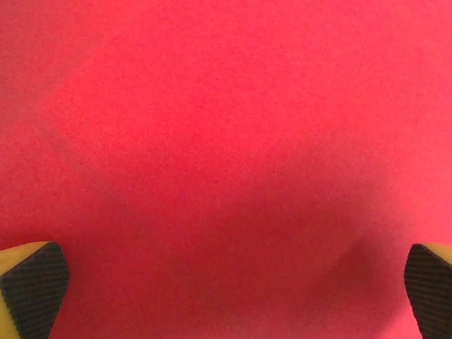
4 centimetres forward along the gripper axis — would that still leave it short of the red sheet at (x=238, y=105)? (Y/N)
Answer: N
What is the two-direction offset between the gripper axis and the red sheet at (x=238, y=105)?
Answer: right: 0.1 centimetres; up: 3.3 centimetres
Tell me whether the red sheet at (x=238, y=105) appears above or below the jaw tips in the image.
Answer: above
